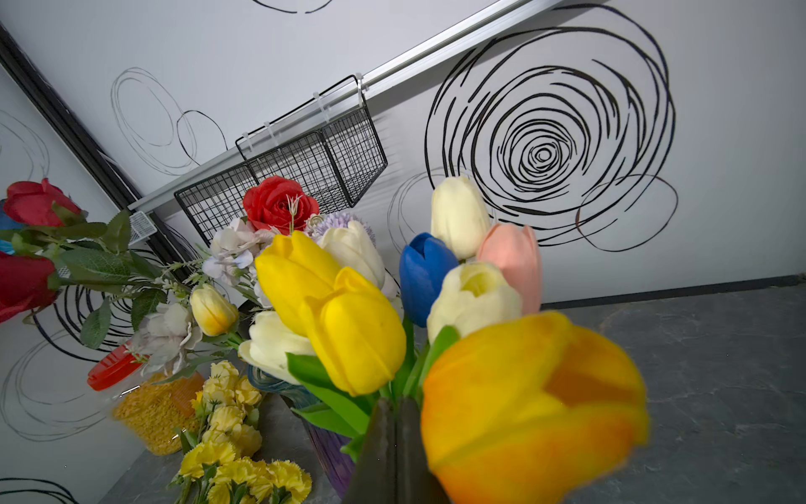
Closer to the gripper's fingertips: the bloom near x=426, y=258 or the vase? Answer: bloom
What sideways direction in this view does the leaf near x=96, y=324 need to be moved for it to be in line with the gripper? Answer: right
In the wrist camera image, which vertical direction is the vase from the leaf? Reply with down or up. Answer: down
Does the bloom have to move farther from or closer to the camera to get to the leaf? Answer: farther
